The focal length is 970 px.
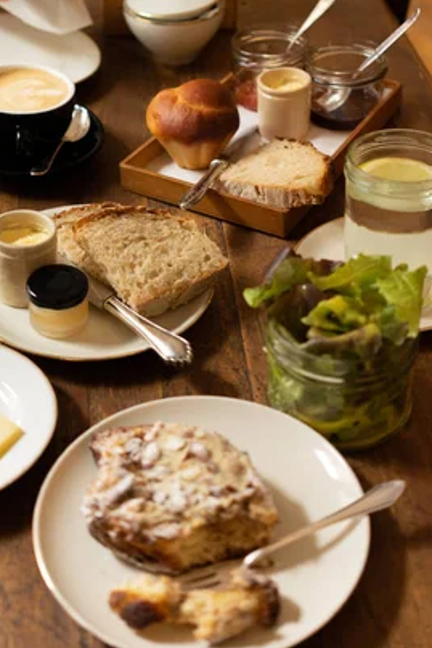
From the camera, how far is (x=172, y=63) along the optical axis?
159cm

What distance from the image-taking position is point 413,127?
142 centimetres

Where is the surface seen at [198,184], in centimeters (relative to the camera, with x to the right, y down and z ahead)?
(-2, -18, 122)

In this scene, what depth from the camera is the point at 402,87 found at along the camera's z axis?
1.47 m

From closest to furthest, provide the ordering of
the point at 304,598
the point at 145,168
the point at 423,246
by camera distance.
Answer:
the point at 304,598
the point at 423,246
the point at 145,168

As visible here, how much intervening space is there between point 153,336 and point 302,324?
0.18 m

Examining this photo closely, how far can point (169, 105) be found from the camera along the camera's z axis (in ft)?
4.12

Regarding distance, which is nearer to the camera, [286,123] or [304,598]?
[304,598]

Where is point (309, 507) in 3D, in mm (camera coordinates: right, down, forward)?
(79, 155, 837)

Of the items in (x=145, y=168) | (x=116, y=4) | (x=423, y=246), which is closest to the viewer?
(x=423, y=246)

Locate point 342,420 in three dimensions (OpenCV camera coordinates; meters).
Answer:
(0.11, 0.09, 0.88)

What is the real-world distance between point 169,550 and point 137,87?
955mm

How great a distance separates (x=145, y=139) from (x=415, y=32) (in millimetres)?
2516

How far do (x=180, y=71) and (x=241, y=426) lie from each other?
33.5 inches

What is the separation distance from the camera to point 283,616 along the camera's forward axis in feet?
2.47

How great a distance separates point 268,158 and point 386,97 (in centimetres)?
26

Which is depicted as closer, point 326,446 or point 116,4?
point 326,446

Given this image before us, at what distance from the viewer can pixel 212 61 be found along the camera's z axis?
63.2 inches

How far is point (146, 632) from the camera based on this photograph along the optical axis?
0.74 meters

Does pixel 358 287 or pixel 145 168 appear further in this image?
pixel 145 168

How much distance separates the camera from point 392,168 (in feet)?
3.53

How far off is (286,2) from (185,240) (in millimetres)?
842

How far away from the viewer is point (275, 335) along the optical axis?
858mm
